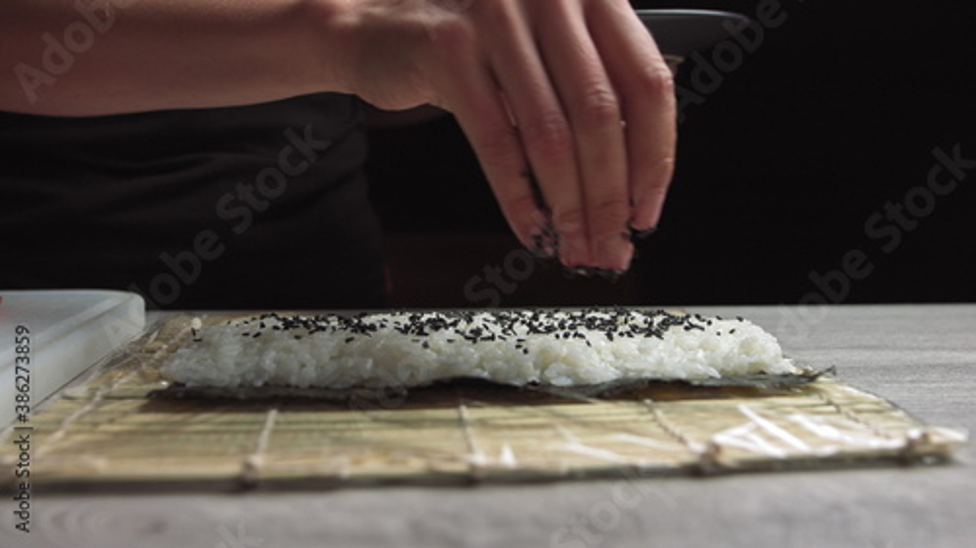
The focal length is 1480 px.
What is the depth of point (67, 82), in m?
0.511
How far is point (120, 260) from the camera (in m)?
0.619
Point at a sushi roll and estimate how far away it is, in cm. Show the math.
Position in the image: (471, 350)
Edge pixels: (161, 367), (781, 350)
Size in the image = √((781 − 161)² + (367 − 350)²) = 620 px
True size ≈ 18.5 cm
Depth = focal length × true size ÷ size in the image = 1480 × 18.5 ÷ 620 = 44.2 cm
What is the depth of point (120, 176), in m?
0.622
